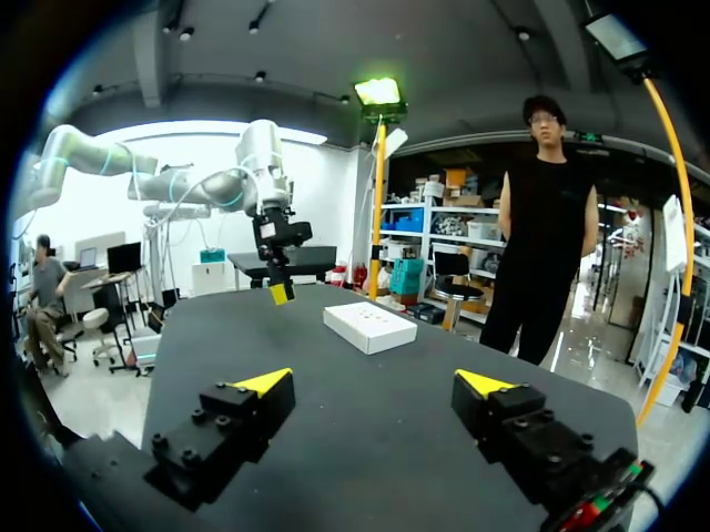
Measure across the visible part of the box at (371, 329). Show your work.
Actual span ≈ 21.8 cm
Edge pixels: (324, 308), (403, 344)
Span in the image = √((403 - 324)² + (344 - 308)²) = 87 px
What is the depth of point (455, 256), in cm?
180.0
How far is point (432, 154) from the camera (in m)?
3.352
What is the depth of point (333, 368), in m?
0.411
